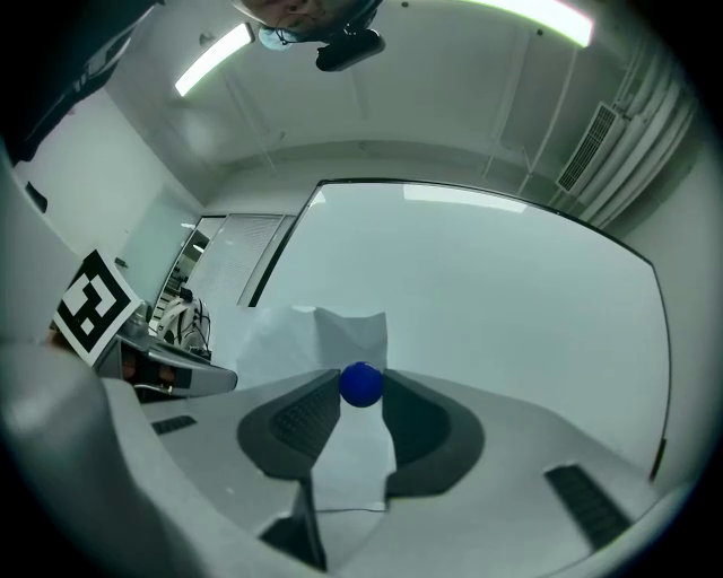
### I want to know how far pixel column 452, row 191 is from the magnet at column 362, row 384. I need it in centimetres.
42.1 cm

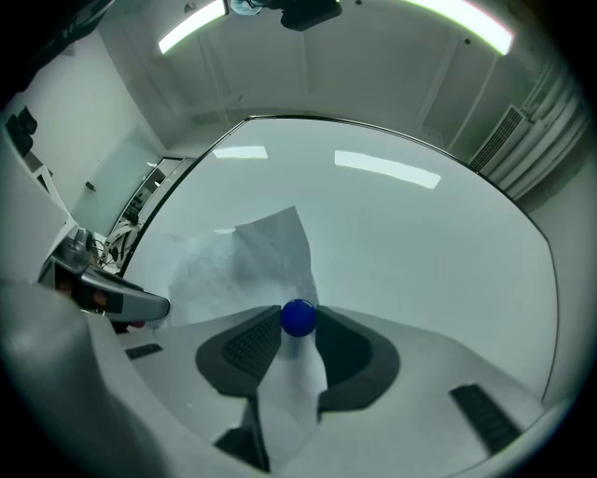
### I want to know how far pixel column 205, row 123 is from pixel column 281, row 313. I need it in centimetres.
378.2 cm

